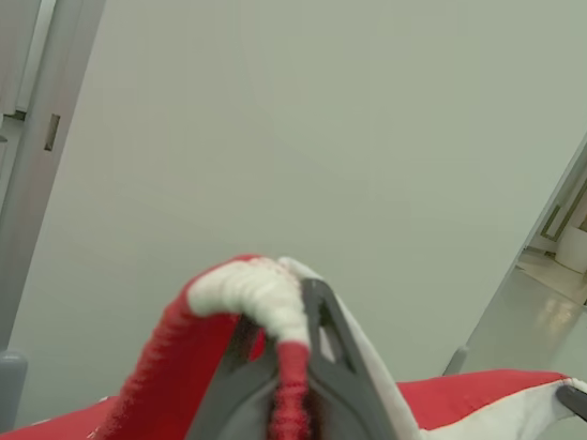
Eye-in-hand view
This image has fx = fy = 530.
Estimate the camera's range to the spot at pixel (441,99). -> around 78.2 centimetres
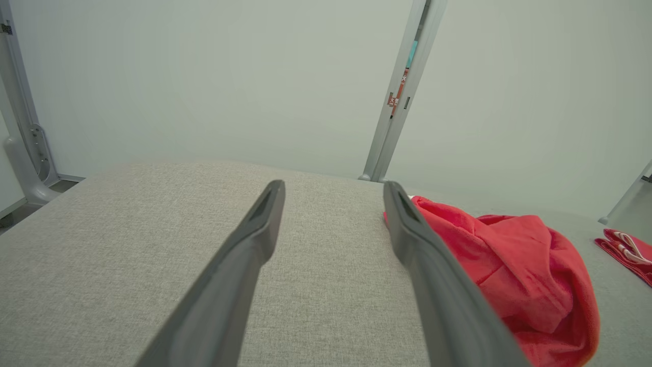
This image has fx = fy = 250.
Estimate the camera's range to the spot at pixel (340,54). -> around 63.7 centimetres
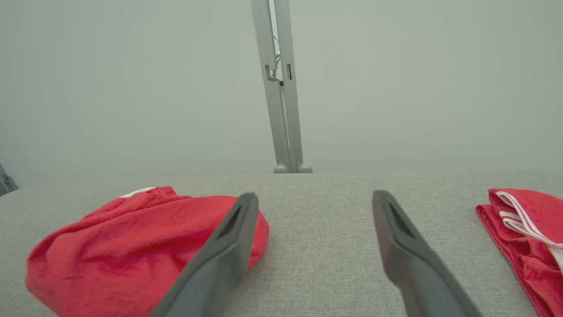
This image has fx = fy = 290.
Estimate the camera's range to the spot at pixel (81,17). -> around 74.2 centimetres
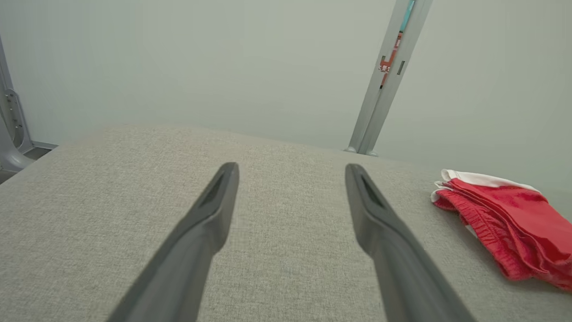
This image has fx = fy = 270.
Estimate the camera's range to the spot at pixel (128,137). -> around 38.9 centimetres
